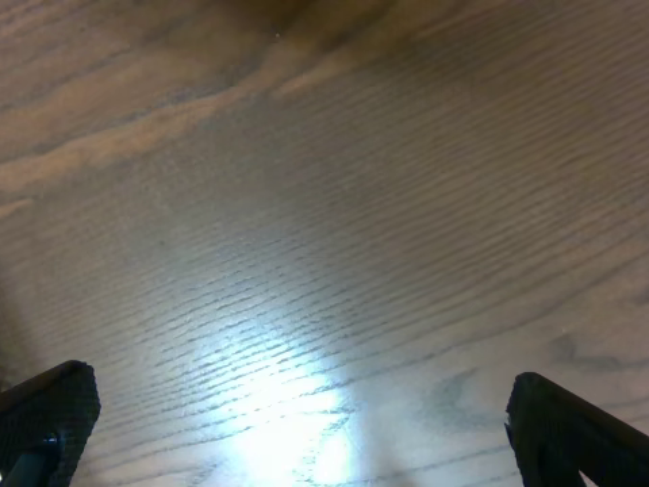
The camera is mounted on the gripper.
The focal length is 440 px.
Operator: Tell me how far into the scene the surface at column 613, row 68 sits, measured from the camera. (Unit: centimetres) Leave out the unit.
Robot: 22.8
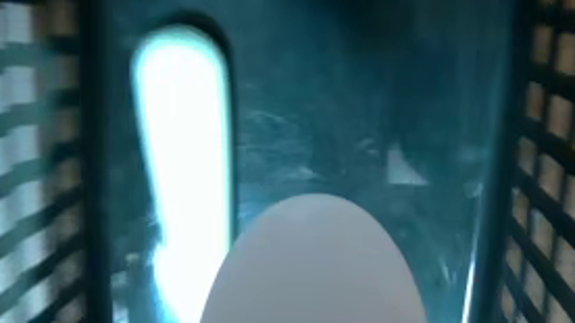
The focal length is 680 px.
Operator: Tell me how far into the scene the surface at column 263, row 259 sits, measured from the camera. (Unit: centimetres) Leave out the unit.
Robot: 9.1
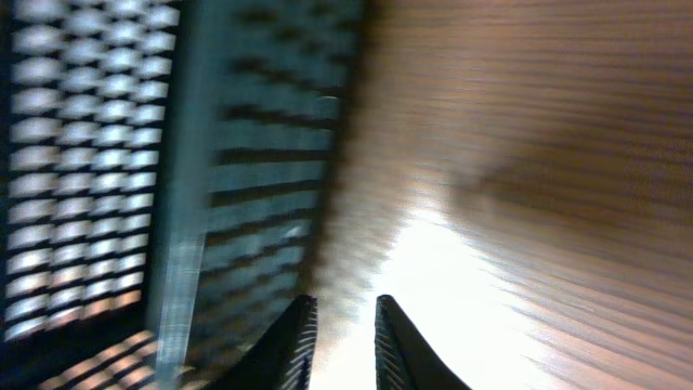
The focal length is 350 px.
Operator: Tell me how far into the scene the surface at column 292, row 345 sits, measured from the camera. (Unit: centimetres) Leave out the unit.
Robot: 7.2
